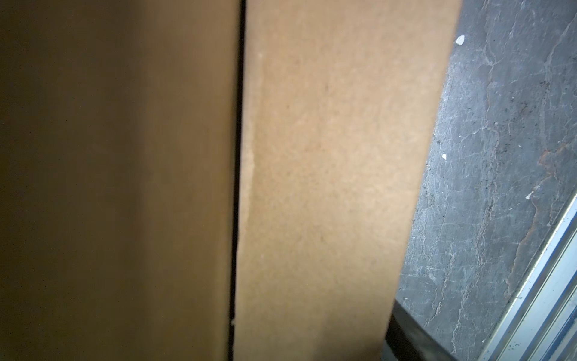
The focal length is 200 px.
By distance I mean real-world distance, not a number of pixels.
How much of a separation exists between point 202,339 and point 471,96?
262 millimetres

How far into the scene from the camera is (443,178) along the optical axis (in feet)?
0.674

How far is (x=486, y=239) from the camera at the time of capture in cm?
21.4

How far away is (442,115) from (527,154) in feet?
0.295

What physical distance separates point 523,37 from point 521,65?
0.070 feet

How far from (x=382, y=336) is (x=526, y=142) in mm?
249

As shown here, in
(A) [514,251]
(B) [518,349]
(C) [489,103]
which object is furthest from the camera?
(B) [518,349]

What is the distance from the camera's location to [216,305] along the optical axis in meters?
0.063

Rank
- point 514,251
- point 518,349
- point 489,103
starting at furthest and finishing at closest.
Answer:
point 518,349 → point 514,251 → point 489,103

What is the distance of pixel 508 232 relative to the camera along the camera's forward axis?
0.690 ft

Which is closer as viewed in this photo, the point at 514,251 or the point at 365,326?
the point at 365,326

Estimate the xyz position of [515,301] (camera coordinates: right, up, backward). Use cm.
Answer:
(25.2, -13.3, -22.3)

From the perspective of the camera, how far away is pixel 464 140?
7.75 inches

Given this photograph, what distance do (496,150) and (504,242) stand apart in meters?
0.095

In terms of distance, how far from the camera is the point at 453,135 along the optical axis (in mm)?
197

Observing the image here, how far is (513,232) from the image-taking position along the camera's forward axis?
0.688 ft

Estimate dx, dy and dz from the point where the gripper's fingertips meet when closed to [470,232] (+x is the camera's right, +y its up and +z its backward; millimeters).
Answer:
(194, -9, -119)

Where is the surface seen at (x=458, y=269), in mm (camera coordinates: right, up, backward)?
(189, -101, -223)

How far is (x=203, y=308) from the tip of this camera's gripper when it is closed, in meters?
0.046

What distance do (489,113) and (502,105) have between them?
1.2 cm

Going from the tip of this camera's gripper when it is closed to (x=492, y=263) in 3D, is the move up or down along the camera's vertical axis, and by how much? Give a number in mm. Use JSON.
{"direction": "down", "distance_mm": 41}

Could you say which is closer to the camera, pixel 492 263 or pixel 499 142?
pixel 499 142

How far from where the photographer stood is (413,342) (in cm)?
5.9

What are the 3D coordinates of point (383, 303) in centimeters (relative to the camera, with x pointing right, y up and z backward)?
(2.8, -3.6, -5.9)

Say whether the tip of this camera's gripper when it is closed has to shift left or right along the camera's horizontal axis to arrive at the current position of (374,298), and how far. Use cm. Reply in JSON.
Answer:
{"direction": "right", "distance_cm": 2.5}

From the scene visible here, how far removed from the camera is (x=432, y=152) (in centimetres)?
20.2

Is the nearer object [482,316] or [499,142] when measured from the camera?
[499,142]
